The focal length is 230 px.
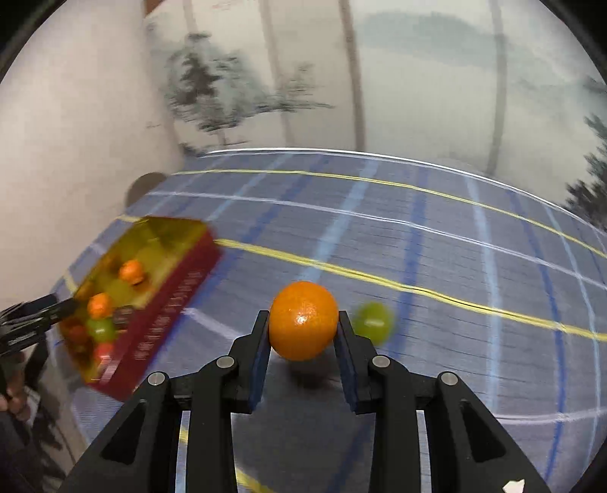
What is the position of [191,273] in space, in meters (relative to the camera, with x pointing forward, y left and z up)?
(0.246, 0.125, -0.018)

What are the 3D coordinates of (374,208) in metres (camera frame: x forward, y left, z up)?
(0.322, -0.106, 0.072)

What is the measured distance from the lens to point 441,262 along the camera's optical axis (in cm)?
23.3

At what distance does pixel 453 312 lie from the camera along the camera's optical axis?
0.611 feet

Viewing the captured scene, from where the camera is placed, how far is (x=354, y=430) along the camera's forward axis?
0.438ft

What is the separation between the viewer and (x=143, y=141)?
4.215ft

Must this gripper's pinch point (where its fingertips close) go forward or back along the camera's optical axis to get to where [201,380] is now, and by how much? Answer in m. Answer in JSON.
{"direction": "back", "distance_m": 0.065}

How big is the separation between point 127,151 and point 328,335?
1859 mm

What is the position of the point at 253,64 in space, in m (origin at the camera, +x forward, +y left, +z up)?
(0.861, 0.243, 0.975)

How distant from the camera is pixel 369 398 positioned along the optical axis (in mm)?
63

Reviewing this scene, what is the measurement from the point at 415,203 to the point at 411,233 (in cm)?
7.5

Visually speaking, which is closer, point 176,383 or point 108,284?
point 176,383

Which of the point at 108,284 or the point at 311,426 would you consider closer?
the point at 311,426

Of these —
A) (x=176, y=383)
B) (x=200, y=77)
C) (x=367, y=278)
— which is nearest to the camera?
(x=176, y=383)

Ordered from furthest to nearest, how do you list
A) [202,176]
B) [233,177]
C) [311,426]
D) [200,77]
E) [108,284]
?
[200,77] > [202,176] > [233,177] > [108,284] > [311,426]

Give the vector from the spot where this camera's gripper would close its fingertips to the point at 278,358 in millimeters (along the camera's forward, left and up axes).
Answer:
(58, 21, -51)

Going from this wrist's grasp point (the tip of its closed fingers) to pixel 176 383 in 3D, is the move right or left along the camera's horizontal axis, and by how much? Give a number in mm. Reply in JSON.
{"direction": "left", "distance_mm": 47}

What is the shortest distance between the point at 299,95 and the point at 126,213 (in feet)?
2.756

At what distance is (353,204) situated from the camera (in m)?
0.334

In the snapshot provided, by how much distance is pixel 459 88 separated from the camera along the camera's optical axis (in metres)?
0.445

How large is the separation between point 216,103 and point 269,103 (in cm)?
38.6

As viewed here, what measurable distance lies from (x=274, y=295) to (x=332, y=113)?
832 mm

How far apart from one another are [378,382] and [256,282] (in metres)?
0.200

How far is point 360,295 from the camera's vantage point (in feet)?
0.723

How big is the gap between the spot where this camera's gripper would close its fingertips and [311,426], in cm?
9.1

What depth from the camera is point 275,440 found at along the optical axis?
135mm

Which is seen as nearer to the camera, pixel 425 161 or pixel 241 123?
pixel 425 161
